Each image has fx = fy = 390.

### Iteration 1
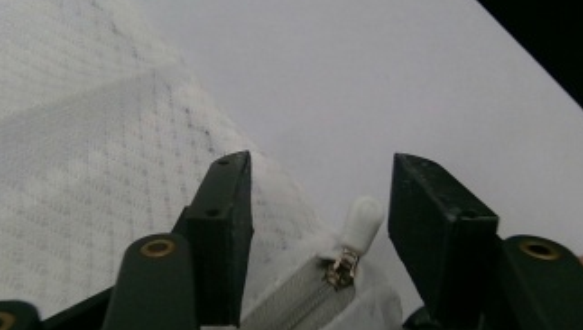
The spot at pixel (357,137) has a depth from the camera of 21.1 cm.
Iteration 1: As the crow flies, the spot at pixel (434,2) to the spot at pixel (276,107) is 19.5 cm.

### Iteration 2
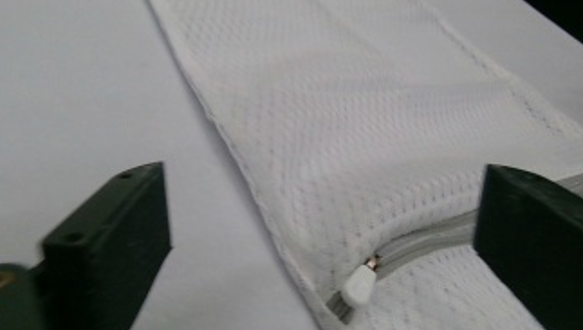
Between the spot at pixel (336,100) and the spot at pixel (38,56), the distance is 18.4 cm.
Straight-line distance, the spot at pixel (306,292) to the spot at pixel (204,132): 10.6 cm.
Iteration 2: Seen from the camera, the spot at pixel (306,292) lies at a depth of 17.7 cm.
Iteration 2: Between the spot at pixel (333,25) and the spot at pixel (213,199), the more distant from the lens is the spot at pixel (333,25).
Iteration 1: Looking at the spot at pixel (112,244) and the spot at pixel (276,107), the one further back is the spot at pixel (276,107).
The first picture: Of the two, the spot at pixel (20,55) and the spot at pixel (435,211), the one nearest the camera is the spot at pixel (435,211).
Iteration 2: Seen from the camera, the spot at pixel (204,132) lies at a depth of 22.4 cm.
